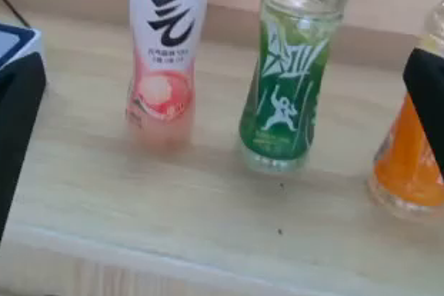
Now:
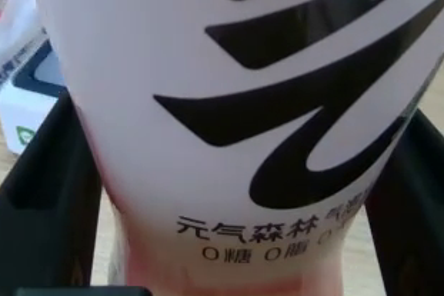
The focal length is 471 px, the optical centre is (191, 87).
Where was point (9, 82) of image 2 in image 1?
out of view
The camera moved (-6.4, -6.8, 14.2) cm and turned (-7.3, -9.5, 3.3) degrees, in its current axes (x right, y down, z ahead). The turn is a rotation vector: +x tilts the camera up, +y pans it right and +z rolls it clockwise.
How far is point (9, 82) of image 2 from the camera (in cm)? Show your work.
Same point in image 1: out of view, so can't triangulate
Depth by eye ≈ 33.5 cm
